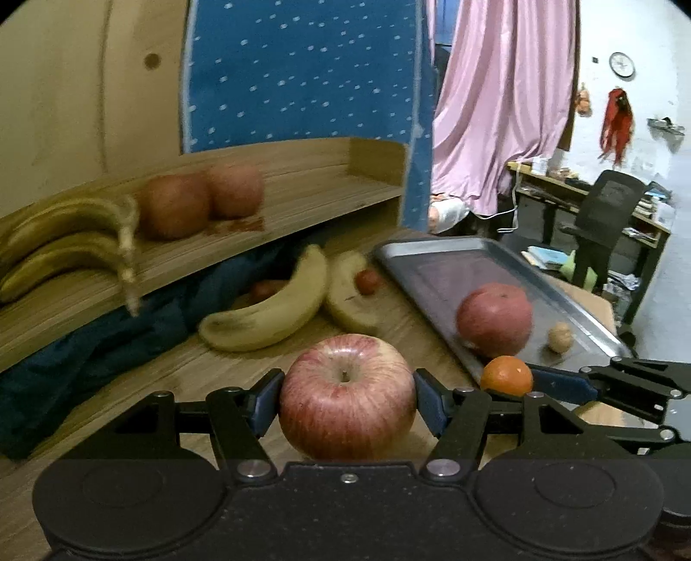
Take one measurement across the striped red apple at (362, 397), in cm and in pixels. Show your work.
Physical size ≈ 5.5 cm
Endpoints: (279, 397), (415, 397)
Size in the image = 415 - 279 = 136 px
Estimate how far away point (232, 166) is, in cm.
28.9
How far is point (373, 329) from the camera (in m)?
0.27
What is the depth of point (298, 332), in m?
0.27
